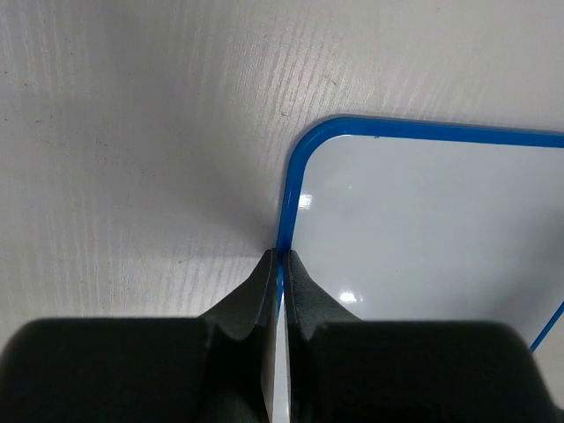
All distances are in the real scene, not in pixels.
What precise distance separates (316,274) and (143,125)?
0.10 metres

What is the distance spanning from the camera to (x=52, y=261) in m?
0.13

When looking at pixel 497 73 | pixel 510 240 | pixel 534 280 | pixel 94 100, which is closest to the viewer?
pixel 94 100

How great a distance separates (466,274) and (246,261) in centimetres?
12.3

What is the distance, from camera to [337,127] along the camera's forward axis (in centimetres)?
12.7

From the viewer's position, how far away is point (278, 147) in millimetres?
127

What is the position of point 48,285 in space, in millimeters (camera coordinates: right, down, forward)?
(-93, 27, 135)

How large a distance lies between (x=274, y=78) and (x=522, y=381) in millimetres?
107

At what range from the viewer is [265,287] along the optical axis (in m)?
0.10

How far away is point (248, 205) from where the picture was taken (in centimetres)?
13.7

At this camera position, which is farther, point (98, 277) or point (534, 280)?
point (534, 280)

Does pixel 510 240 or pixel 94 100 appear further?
pixel 510 240

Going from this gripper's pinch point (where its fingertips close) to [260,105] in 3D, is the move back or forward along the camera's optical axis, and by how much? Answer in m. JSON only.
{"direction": "back", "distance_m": 0.031}

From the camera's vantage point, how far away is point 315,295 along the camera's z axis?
0.09m

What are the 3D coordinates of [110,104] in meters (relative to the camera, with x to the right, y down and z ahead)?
(-0.054, -0.035, 0.108)

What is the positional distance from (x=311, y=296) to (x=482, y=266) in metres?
0.14

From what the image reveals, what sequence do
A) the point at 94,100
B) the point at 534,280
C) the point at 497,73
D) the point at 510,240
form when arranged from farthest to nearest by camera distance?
the point at 534,280 → the point at 510,240 → the point at 497,73 → the point at 94,100

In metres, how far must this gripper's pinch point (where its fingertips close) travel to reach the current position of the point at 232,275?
0.02

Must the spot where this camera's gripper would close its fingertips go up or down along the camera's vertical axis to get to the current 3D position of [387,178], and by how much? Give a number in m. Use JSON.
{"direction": "up", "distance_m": 0.033}

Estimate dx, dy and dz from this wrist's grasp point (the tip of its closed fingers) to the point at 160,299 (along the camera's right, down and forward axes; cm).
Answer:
(-5.2, 1.9, 0.1)

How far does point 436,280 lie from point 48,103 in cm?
18.7

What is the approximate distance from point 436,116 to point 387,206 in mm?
41

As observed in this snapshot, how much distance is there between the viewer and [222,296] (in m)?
0.16

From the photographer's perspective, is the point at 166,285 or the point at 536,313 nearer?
the point at 166,285

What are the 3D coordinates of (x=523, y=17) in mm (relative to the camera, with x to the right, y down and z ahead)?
(86, -72, 124)

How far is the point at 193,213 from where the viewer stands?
133 millimetres

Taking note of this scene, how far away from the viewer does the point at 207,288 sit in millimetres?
153
